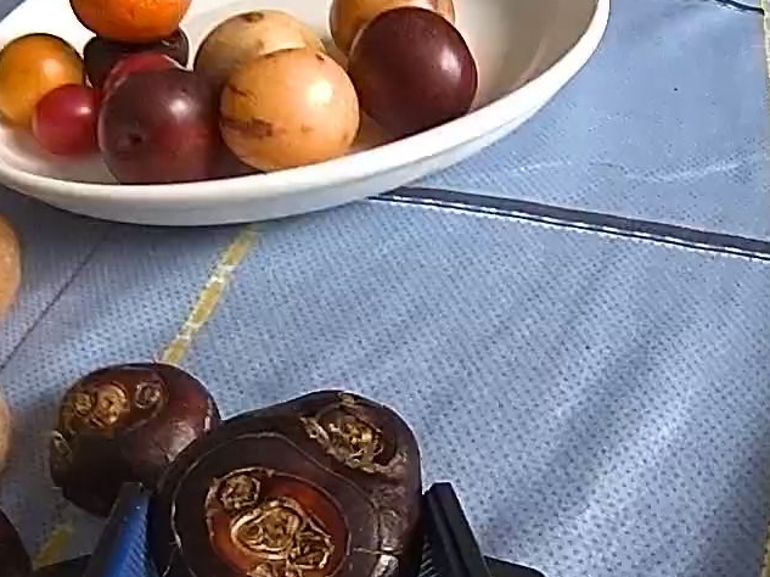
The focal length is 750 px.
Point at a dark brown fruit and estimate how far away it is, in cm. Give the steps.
Position in the image: (288, 514)
Opposite edges: (151, 536), (420, 536)
Apparent span = 420 - 151 = 269 px
Actual span ≈ 4.1 cm
Distance = focal length · actual span / apparent span = 750 · 4.1 / 269 = 11.4 cm
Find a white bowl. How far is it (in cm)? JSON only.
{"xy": [532, 3], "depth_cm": 27.1}
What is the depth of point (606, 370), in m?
0.172
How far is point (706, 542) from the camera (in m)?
0.135
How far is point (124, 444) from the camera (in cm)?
16.0
